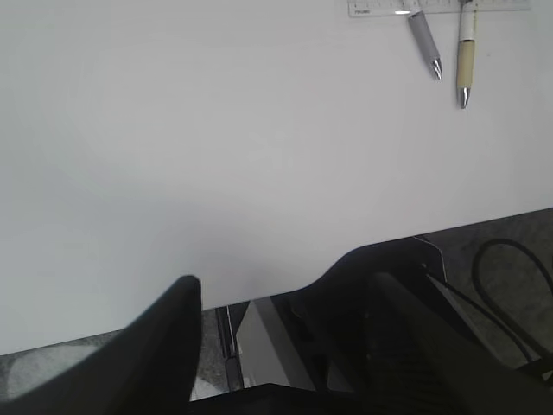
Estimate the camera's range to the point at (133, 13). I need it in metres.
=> 0.313
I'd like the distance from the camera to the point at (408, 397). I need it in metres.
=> 0.089
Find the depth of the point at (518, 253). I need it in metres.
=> 1.278
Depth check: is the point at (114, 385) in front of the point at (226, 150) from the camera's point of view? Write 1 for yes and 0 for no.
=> 1
